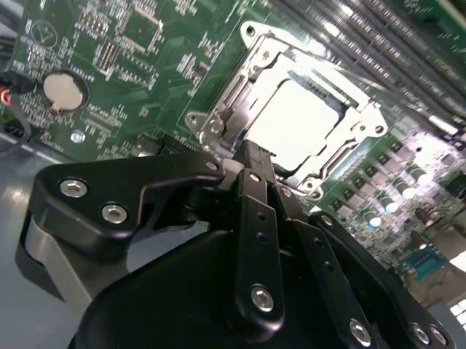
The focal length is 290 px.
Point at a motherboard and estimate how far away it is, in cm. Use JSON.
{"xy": [143, 78], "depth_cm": 15.6}
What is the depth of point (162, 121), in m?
0.168
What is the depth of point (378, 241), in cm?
21.8
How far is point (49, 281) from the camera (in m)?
0.076
